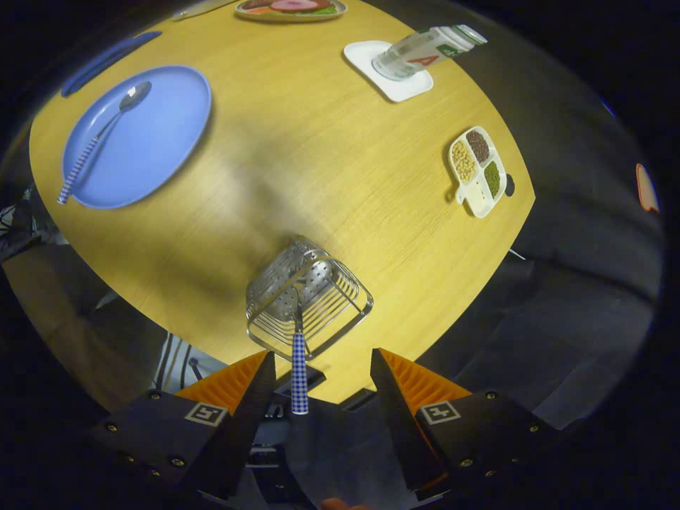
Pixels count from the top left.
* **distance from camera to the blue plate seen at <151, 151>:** 161 millimeters
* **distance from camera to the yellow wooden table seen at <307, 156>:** 238 millimeters
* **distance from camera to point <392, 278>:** 319 millimeters
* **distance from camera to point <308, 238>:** 262 millimeters
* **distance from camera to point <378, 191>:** 281 millimeters
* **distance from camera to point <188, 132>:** 169 millimeters
